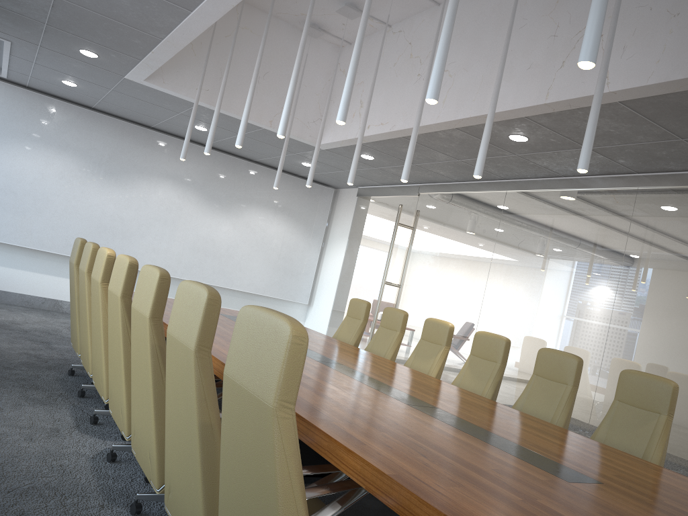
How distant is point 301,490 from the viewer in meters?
1.75

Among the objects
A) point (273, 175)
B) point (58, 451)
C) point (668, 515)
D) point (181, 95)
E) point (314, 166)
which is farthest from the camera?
point (273, 175)

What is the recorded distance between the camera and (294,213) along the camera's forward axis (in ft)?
39.6

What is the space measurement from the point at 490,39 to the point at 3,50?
6.45 m

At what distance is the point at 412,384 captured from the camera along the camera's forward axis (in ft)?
15.3

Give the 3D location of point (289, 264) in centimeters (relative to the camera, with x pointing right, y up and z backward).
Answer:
(-110, -13, -1211)

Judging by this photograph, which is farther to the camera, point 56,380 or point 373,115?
point 373,115

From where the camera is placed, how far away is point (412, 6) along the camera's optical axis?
7178 millimetres

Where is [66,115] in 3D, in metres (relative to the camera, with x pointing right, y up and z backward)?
(-4.58, 2.36, -9.84)

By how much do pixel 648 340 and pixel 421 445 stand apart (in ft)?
14.8

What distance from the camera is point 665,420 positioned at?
4.18 m

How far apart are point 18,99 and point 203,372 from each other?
8.95m

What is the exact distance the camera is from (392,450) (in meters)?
2.54

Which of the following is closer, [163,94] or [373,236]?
[163,94]

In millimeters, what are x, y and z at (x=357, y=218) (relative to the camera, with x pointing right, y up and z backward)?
(270, 784, -11690)

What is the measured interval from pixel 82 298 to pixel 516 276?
5.33m

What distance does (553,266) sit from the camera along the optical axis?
7481 mm

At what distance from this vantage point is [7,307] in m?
9.44

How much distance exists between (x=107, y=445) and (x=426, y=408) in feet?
7.83

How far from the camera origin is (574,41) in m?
5.12

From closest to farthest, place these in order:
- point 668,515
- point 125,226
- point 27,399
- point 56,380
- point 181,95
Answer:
1. point 668,515
2. point 27,399
3. point 56,380
4. point 181,95
5. point 125,226

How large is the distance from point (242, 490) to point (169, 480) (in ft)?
3.35

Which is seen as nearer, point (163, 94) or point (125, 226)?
point (163, 94)
